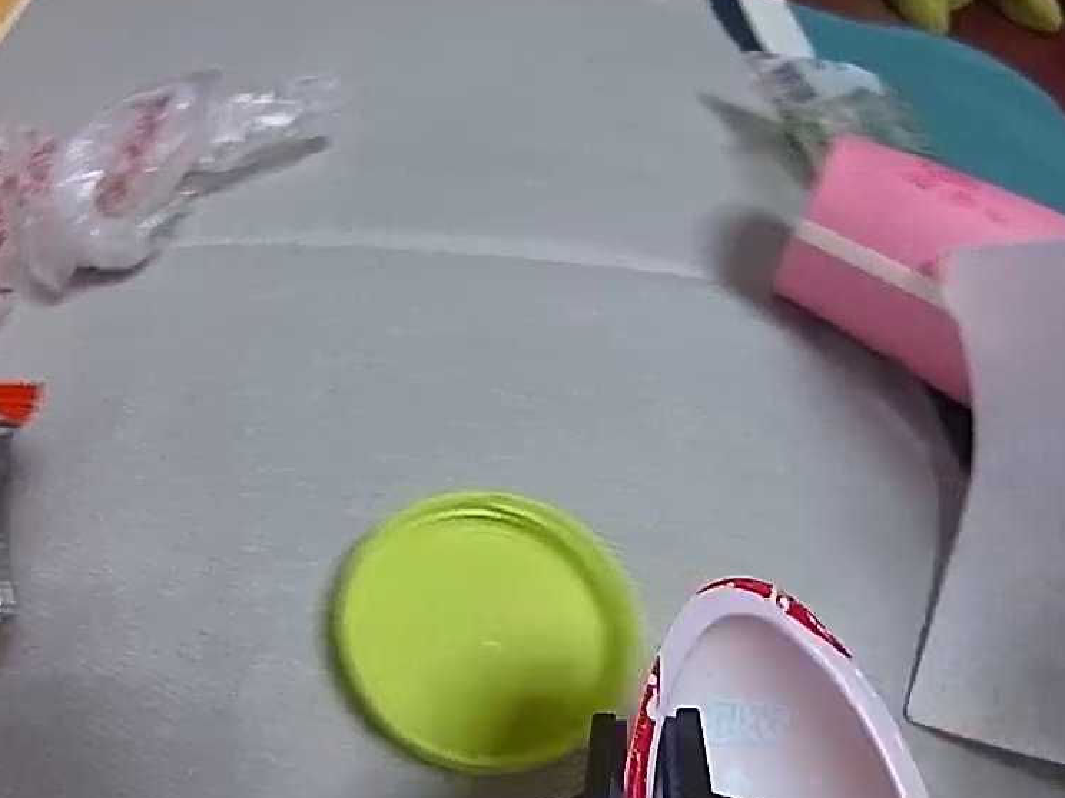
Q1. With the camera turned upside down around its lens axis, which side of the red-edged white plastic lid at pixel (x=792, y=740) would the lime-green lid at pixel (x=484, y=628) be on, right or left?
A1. right

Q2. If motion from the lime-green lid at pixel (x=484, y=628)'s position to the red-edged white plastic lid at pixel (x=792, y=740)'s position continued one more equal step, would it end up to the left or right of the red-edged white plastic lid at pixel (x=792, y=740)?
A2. right

